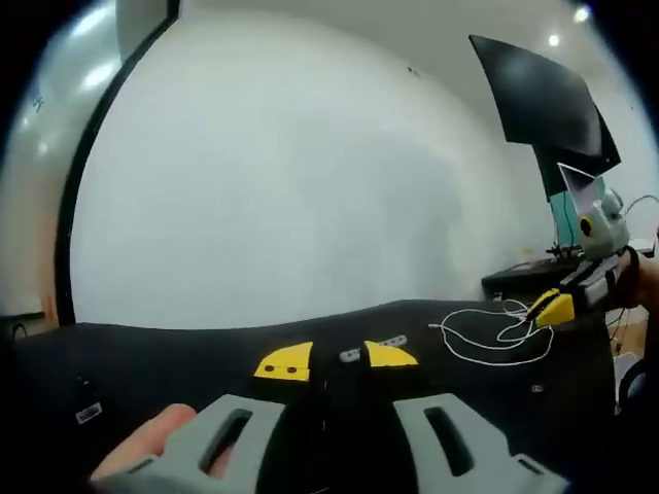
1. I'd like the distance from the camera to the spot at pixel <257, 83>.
Measured from the camera, the spot at pixel <257, 83> is 61.8 cm away.
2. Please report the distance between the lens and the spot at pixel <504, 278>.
The distance between the lens and the spot at pixel <504, 278> is 96.1 cm.
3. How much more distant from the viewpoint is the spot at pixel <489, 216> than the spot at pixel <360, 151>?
The depth offset of the spot at pixel <489, 216> relative to the spot at pixel <360, 151> is 44.6 cm.
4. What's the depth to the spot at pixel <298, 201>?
Looking through the camera, the spot at pixel <298, 201> is about 64.4 cm away.
